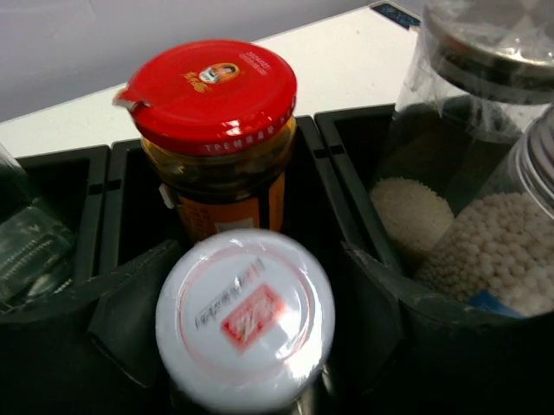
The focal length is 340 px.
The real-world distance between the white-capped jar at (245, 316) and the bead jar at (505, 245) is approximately 0.084 meters.
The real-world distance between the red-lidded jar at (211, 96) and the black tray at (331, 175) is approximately 0.078 meters.
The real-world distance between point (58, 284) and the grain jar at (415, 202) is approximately 0.204 meters.
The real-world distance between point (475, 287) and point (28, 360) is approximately 0.132 meters.
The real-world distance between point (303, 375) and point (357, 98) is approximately 0.310 meters.
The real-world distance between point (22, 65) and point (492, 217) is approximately 0.414 meters.
